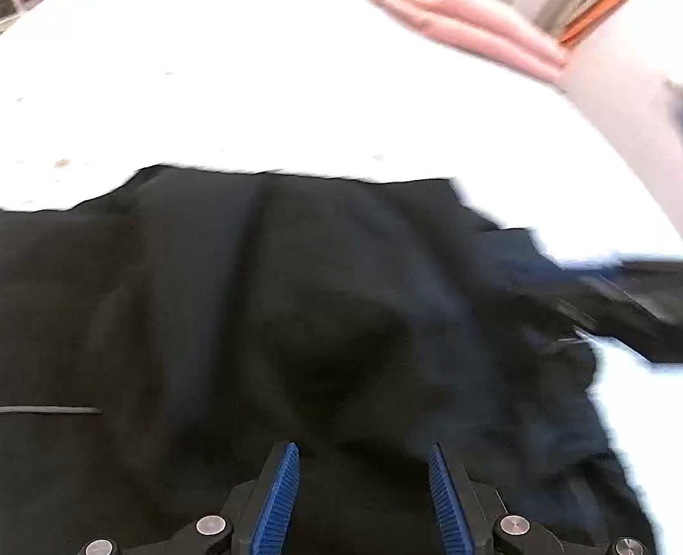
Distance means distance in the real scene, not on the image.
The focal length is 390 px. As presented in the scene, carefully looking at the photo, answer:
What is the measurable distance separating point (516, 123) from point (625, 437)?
692mm

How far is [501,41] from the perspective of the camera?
1.036 meters

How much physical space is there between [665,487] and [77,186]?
0.746 m

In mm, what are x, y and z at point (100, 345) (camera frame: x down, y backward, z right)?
(34, -202, -147)

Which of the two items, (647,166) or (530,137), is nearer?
(530,137)

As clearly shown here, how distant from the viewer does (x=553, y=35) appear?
1666mm

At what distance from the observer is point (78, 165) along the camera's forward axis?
1.086 ft

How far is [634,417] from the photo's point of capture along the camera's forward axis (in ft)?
1.171

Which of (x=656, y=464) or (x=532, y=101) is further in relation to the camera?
(x=532, y=101)

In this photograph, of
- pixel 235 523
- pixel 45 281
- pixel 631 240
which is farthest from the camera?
pixel 631 240

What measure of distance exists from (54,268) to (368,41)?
81.6 cm

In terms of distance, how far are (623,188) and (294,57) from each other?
89.8 cm

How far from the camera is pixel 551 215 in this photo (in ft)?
1.816

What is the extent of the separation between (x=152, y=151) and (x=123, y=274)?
201 mm

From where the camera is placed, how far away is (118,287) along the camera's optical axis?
0.739ft

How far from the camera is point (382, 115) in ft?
1.819

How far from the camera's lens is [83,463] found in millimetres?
162

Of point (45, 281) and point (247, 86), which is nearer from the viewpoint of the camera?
point (45, 281)

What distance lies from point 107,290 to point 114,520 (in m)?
0.144

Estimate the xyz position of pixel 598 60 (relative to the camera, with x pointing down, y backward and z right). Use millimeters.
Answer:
(-1262, -1545, 1323)

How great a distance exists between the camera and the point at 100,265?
236 mm

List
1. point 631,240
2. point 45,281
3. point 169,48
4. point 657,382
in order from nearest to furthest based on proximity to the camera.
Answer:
1. point 45,281
2. point 657,382
3. point 169,48
4. point 631,240

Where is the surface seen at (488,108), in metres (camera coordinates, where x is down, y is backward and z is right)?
(-0.381, -0.755, 0.305)
